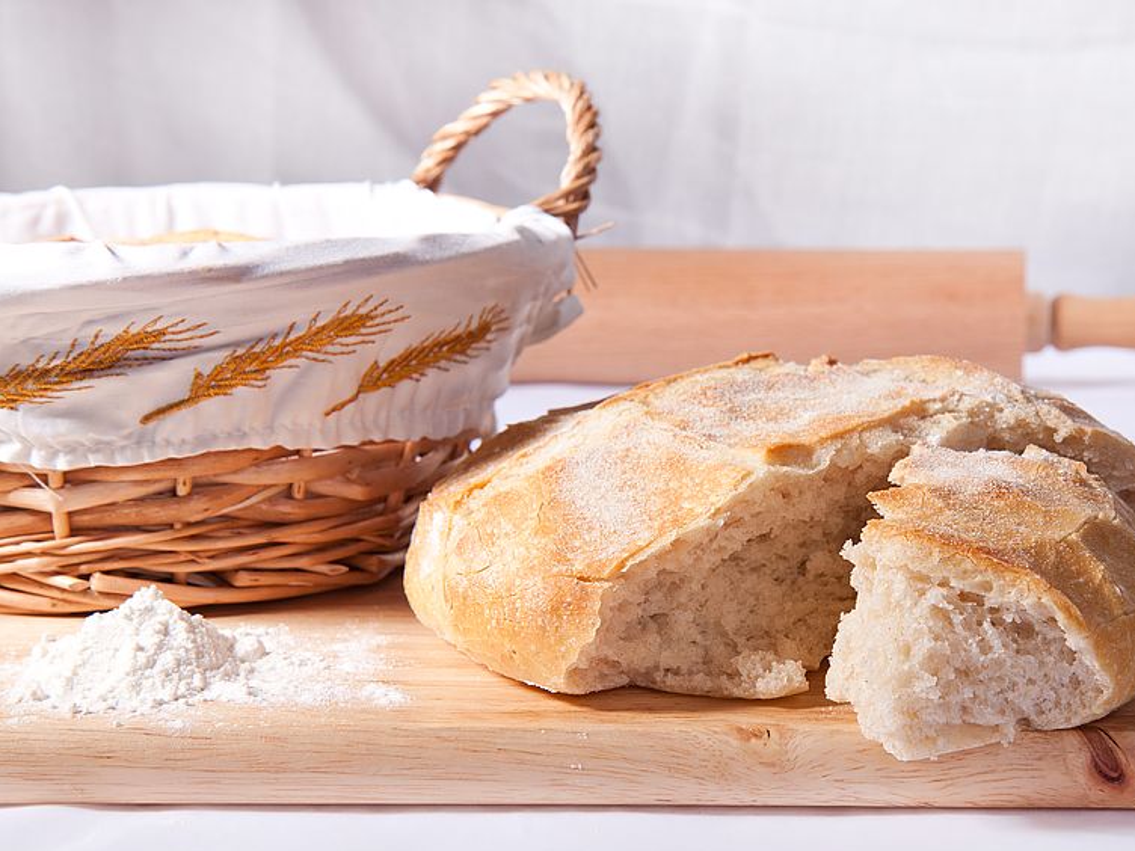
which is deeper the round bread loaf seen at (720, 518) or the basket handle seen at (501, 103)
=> The basket handle, I'd say.
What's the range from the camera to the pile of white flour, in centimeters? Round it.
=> Somewhere near 70 cm.
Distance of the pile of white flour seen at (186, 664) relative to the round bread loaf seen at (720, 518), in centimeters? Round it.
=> The distance is about 16 cm.
